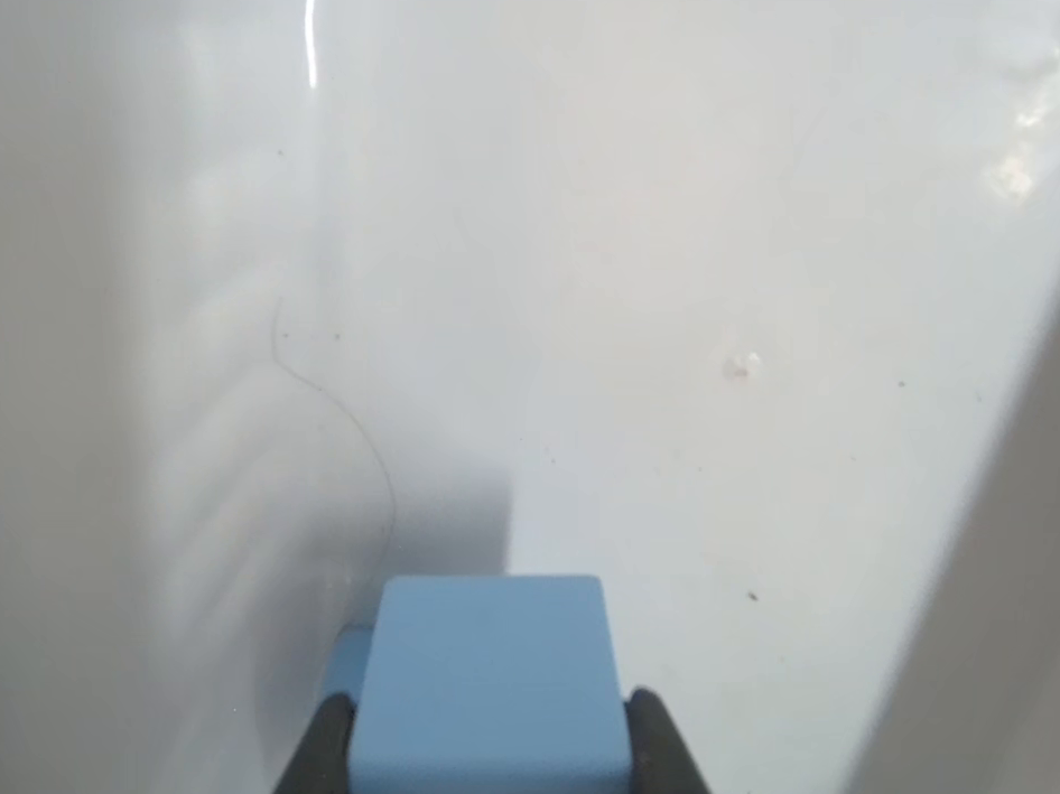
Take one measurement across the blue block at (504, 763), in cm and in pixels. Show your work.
Actual size ≈ 2.7 cm
Endpoints: (350, 763), (630, 763)
Size in pixels = 630 - 350 = 280 px
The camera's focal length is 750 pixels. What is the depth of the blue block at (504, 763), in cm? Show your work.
Distance from the camera = focal length × actual size / size in pixels = 750 × 2.7 / 280 = 7.2 cm
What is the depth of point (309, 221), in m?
0.11
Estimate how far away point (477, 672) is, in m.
0.08
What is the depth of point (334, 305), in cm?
11.2
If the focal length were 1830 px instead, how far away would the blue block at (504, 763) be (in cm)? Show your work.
Distance from the camera = focal length × actual size / size in pixels = 1830 × 2.7 / 280 = 17.6 cm
